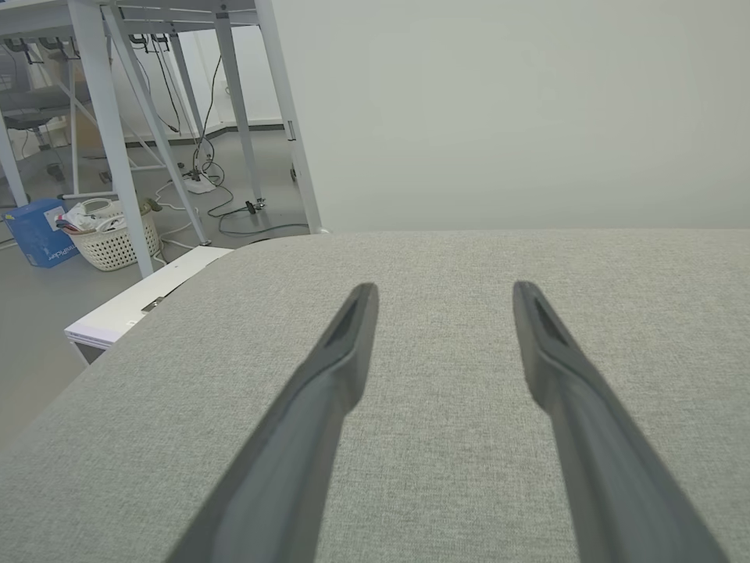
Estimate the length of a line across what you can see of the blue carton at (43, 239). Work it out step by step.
Physical size: about 23.1 cm
Edges: (30, 203), (53, 266)
Size in pixels = sqrt((53 - 30)^2 + (266 - 203)^2) = 67 px
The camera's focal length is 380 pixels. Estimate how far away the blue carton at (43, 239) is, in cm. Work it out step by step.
Distance from the camera = focal length * physical size / size in pixels = 380 * 23.1 / 67 = 131.0 cm
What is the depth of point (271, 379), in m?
0.282
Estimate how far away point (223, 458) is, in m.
0.231
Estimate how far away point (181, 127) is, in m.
2.452
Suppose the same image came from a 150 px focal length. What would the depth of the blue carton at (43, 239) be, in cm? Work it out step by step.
Distance from the camera = focal length * physical size / size in pixels = 150 * 23.1 / 67 = 51.7 cm
